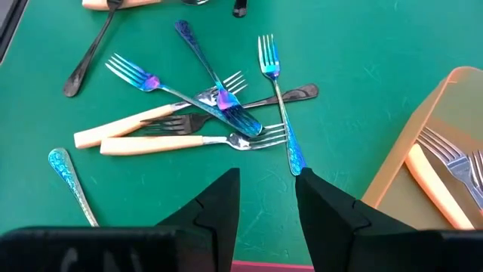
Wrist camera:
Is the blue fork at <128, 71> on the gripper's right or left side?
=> I'm going with left.
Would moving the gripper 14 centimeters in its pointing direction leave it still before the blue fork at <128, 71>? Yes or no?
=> yes
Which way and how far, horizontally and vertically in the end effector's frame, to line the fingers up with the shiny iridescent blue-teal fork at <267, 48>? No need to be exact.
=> It's 1 inch to the right and 2 inches up.
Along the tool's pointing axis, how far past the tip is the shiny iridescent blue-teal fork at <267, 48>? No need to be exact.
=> 10 inches from the fingertips.
